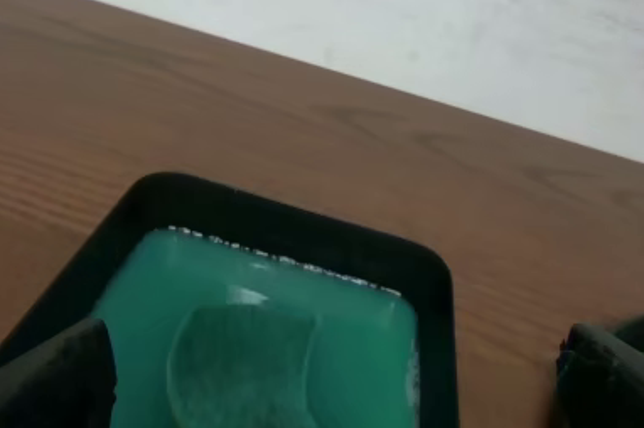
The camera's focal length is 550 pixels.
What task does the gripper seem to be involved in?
Soaking or picking up a sponge-like item
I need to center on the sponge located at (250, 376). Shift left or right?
Left.
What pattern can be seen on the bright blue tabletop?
The tabletop is brown, with wood grain
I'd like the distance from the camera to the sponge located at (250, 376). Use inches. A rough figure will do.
10 inches.
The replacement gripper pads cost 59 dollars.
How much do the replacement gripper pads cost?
The replacement gripper pads cost 59 dollars.
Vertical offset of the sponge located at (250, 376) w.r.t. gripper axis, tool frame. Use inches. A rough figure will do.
Down: 5 inches.
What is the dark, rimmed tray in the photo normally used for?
Holding or carrying things
